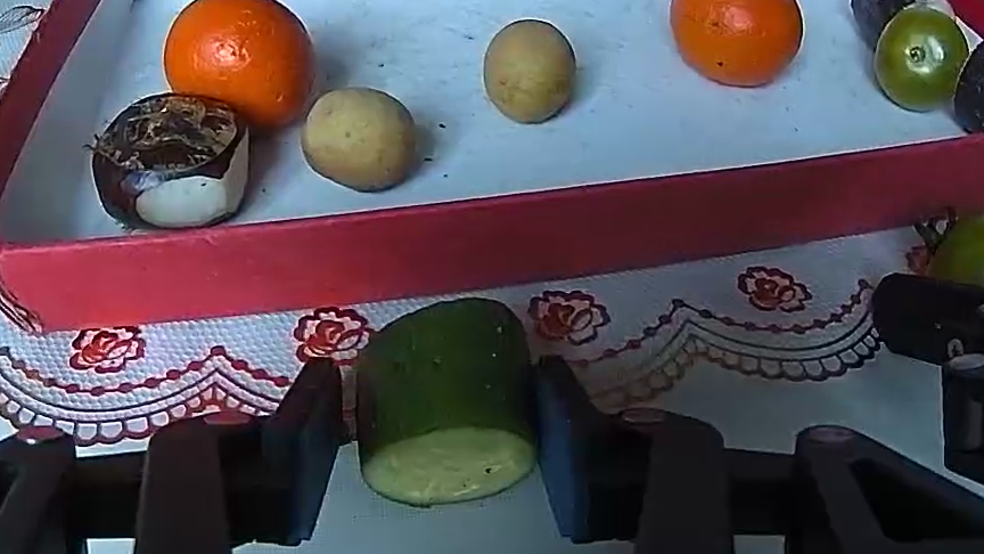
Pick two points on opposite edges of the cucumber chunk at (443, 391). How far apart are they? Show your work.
Actual size ~ 3.6 cm
Edge pixels: (440, 302), (448, 504)
Size in the image = sqrt((448 - 440)**2 + (504 - 302)**2) = 202 px
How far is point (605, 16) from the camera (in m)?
0.306
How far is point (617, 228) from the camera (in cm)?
18.8
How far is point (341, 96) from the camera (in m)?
0.216
